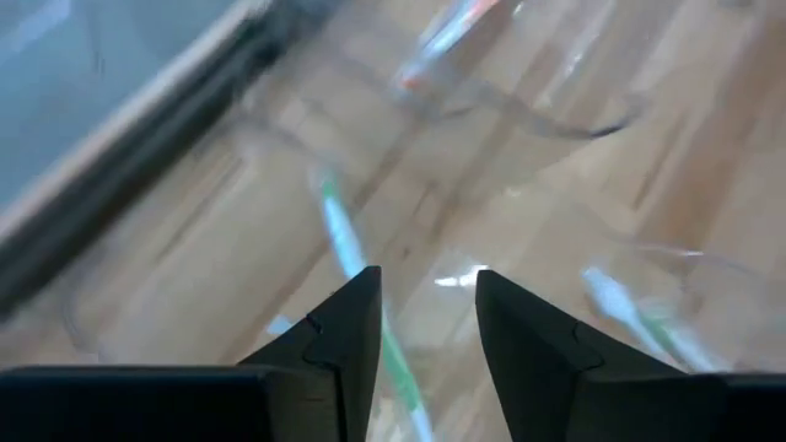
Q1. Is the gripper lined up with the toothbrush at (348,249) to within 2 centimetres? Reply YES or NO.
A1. NO

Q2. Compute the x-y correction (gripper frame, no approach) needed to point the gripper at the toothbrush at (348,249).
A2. 3.5 centimetres to the left and 2.8 centimetres down.

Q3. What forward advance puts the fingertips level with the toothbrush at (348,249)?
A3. Approximately 9.4 centimetres.

